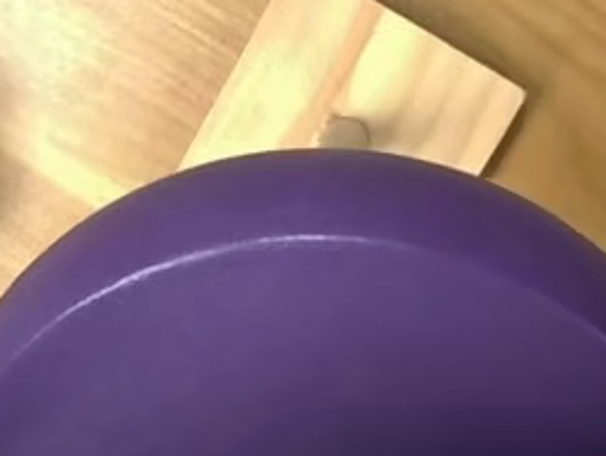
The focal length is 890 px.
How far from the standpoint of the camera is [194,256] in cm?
6.9

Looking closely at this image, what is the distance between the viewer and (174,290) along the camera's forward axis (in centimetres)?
7.0

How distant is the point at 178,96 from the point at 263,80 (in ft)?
0.12

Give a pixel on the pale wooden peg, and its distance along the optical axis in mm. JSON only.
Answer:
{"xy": [342, 131], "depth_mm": 272}

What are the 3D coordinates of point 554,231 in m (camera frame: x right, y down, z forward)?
(0.022, 0.000, 0.077)

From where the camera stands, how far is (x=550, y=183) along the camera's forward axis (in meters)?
0.30

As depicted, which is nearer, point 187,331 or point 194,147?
point 187,331

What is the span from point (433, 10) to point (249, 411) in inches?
9.21

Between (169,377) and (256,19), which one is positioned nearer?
(169,377)

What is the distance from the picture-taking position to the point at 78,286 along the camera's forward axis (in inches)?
2.84

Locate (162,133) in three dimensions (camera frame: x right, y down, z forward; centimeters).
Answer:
(-4.8, -3.3, 30.3)

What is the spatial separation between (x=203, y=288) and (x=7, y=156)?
0.854 ft

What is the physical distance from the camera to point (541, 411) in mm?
73

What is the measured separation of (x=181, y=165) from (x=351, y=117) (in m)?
0.06

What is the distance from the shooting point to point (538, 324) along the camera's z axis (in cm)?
7.1

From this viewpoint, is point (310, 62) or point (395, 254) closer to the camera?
point (395, 254)

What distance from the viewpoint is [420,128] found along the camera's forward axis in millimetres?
276

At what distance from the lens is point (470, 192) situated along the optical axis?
77mm
